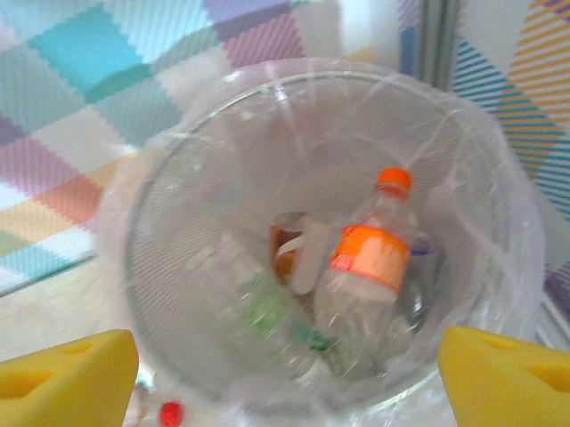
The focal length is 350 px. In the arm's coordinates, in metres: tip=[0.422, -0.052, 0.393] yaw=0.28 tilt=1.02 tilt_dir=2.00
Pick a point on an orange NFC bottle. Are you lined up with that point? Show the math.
Orange NFC bottle: pixel (361, 282)
Where the gripper would land if lowered straight down: (337, 384)
Error right in the picture ≈ 0.018 m
Error up in the picture ≈ 0.075 m
Picture right, in the arm's axes = (cos(yaw), sin(yaw)) = (cos(0.28), sin(0.28)) = (0.961, 0.276)
Picture up, in the arm's axes = (-sin(yaw), cos(yaw)) = (-0.276, 0.961)
Move = error right × picture right + error up × picture up = 0.018 × (0.961, 0.276) + 0.075 × (-0.276, 0.961) = (-0.003, 0.077) m
Target = tip + move = (0.422, -0.052) + (-0.003, 0.077) = (0.419, 0.025) m
Length of the move = √((-0.003)² + 0.077²) = 0.077 m
Lined up (within 0.02 m)? 0.077 ≥ 0.02, so no
